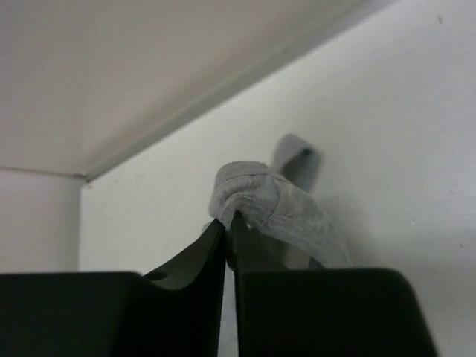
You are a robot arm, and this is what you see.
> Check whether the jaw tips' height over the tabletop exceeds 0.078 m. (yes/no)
yes
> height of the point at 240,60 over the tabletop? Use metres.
0.017 m
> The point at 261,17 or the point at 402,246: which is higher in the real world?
the point at 261,17
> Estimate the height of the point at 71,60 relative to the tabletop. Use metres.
0.163 m
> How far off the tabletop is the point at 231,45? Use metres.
0.042 m
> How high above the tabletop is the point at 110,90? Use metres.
0.105 m
